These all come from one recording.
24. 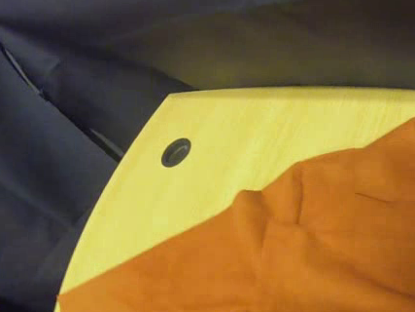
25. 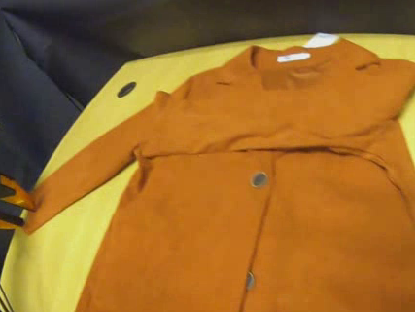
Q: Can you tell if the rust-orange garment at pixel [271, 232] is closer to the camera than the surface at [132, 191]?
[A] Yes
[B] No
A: A
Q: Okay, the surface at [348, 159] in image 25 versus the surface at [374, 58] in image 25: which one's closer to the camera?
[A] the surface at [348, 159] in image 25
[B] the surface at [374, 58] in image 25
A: A
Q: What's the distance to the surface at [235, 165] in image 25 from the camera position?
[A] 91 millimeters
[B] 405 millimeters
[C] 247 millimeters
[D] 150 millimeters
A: B
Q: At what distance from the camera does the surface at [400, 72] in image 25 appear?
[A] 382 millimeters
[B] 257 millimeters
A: A
